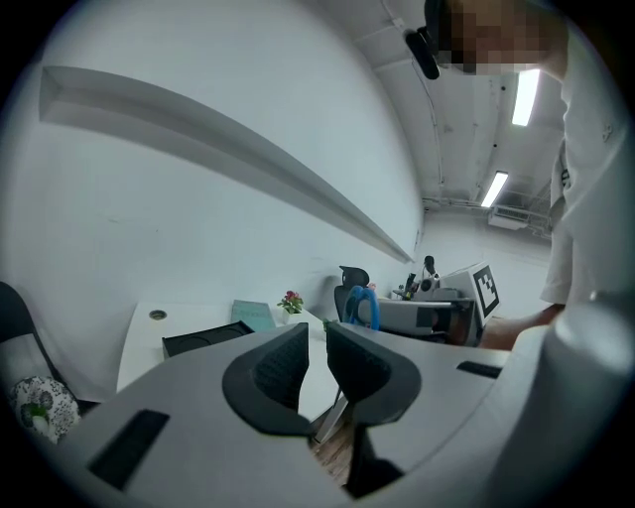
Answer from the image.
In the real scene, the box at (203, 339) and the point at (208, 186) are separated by 543 mm, point to point.
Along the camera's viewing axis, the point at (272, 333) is 91 mm out.
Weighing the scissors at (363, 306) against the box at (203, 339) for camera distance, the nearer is the scissors.
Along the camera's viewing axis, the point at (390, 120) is 1263 mm out.
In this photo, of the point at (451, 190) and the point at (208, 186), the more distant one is the point at (451, 190).
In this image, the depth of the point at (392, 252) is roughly 2403 mm.
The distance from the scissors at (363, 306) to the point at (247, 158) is 731 mm.
